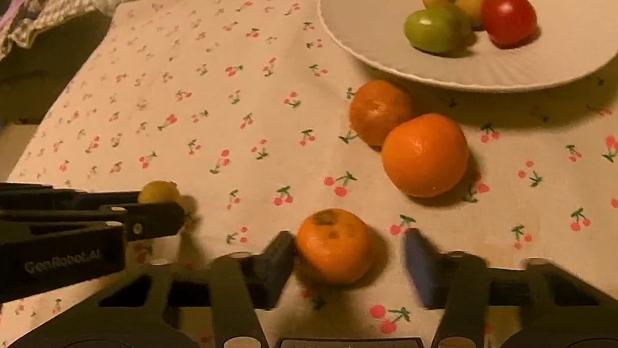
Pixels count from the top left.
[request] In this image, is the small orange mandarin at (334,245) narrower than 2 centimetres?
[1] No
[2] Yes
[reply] 1
